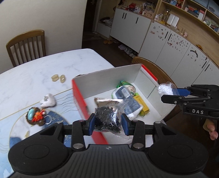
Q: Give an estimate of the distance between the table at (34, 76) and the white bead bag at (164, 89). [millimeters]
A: Around 497 millimeters.
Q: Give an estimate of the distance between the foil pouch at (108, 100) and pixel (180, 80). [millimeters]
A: Around 1744 millimeters.
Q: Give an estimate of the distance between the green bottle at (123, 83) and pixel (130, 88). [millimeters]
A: Around 32 millimeters.
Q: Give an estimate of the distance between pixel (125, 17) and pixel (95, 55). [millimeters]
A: Around 1976 millimeters.
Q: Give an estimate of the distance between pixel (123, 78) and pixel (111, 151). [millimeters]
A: Around 364 millimeters.
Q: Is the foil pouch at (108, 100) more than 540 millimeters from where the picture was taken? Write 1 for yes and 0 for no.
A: 0
